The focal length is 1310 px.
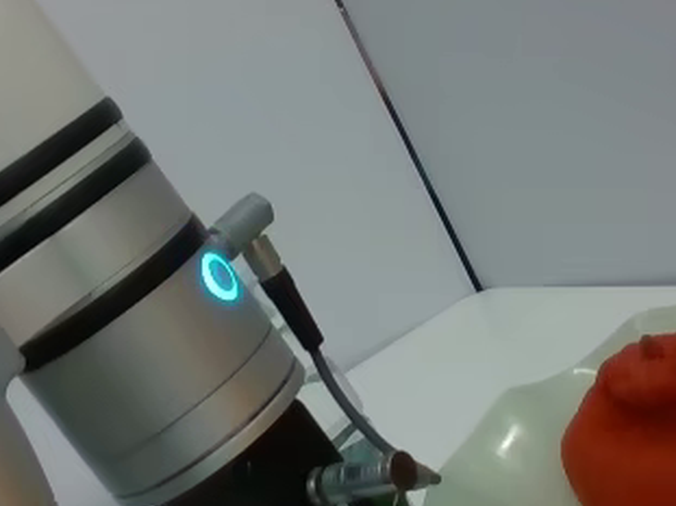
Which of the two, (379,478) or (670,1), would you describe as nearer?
(379,478)

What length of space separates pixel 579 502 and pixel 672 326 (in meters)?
0.09

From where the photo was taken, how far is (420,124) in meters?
0.92

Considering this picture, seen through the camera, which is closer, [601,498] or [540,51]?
[601,498]

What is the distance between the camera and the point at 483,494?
0.51 metres

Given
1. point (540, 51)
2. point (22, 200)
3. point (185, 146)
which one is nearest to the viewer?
point (22, 200)

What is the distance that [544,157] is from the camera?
82.0 cm

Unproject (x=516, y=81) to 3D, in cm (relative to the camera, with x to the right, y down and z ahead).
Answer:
(10.8, -10.5, 80.4)

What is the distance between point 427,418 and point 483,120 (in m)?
0.21

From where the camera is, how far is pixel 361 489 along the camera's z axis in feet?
1.07

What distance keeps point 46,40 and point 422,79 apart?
0.59 m

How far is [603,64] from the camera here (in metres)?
0.73

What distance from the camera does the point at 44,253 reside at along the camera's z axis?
1.002 feet

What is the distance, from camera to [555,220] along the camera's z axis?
0.84 meters

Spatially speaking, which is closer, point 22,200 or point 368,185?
point 22,200

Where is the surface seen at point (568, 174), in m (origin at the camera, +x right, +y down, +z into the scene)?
(0.141, -0.048, 0.810)

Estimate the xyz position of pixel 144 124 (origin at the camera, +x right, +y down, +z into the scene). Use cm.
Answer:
(-12.9, -8.5, 87.4)

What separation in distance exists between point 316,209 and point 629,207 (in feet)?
0.77

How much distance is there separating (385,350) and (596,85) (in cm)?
27.1

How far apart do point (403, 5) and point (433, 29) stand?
0.03 m

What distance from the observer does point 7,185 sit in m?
0.30

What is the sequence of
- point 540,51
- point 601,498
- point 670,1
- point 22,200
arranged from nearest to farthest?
1. point 22,200
2. point 601,498
3. point 670,1
4. point 540,51

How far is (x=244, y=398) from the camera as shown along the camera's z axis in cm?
32.5
